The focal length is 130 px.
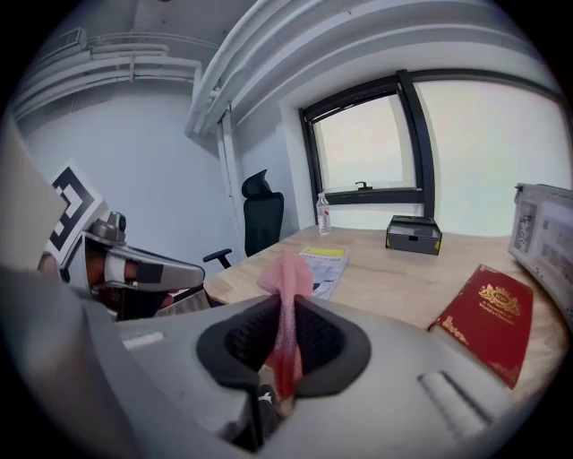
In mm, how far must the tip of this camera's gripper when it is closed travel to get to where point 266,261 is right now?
455

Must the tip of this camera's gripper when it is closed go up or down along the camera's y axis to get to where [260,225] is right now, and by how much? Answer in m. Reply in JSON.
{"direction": "up", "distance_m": 0.077}

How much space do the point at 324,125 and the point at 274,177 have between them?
0.678 meters

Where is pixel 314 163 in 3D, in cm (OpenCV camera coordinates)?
(25.6, -60.8, 117.4)

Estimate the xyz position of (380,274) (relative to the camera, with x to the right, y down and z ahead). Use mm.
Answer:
(264, 131, 329)

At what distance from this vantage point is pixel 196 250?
1510 mm

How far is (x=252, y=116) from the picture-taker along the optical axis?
116.4 cm

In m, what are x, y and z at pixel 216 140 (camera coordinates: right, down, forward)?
(-0.995, -1.240, 1.564)

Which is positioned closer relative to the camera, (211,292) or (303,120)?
(211,292)

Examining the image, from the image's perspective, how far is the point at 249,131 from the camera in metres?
1.260

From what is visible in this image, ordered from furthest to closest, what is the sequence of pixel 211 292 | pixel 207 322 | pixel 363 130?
pixel 363 130
pixel 211 292
pixel 207 322

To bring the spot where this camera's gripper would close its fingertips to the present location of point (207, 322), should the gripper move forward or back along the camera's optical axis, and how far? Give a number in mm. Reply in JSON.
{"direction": "back", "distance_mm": 53}

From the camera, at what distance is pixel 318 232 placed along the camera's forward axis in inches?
31.70

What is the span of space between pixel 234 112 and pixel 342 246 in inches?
66.99

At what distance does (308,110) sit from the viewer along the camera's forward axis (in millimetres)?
1020

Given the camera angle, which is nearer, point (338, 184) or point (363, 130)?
point (363, 130)

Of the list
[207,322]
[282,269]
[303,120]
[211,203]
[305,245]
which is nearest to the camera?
[207,322]

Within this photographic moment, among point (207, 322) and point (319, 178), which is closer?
point (207, 322)

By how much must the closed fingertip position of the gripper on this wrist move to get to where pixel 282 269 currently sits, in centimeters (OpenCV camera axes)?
(0.3, -1.7, 0.9)

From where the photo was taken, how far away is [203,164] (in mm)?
1503

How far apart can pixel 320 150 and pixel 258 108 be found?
76.6 centimetres

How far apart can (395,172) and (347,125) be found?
542 millimetres

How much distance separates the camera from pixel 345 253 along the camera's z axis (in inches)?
17.91

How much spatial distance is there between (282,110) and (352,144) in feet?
2.135

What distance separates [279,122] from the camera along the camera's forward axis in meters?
0.955

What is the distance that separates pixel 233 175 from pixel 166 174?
85.7 cm

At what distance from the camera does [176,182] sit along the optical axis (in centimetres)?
129.8
